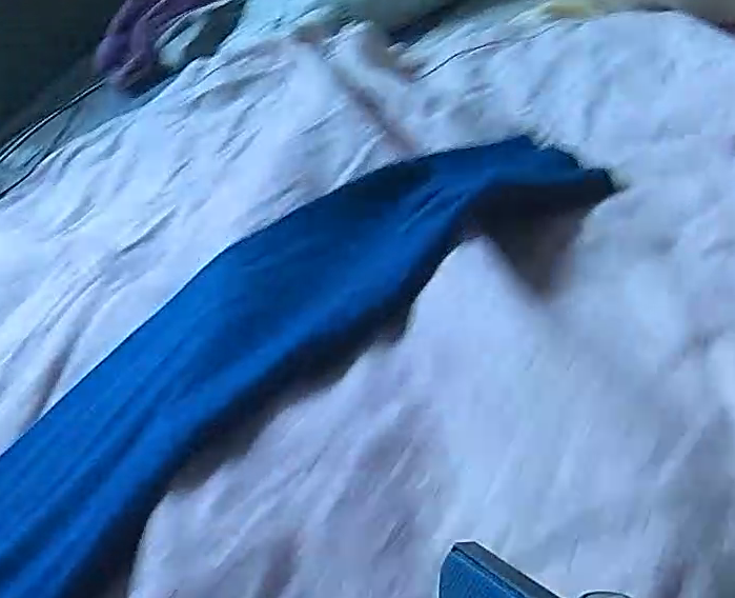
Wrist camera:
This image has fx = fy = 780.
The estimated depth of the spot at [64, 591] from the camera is 0.21 m.
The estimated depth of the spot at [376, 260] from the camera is 0.28 m.
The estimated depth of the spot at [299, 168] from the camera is 0.37 m.
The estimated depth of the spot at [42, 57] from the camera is 1.33 m.
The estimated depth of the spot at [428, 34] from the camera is 0.61 m.
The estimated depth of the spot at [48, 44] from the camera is 1.33 m.
